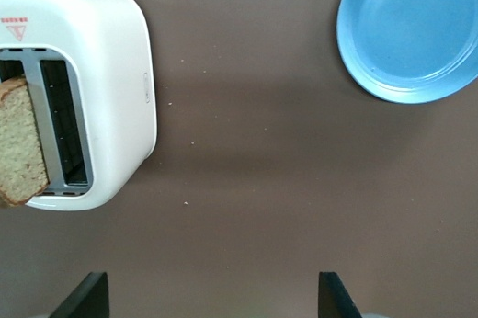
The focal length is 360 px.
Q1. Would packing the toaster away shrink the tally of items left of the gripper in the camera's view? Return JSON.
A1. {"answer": "yes"}

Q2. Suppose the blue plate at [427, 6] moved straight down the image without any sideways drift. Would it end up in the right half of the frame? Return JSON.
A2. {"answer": "yes"}

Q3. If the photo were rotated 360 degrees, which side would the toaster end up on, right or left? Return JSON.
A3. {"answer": "left"}

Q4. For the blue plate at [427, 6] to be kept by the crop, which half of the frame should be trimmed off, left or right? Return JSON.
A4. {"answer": "left"}

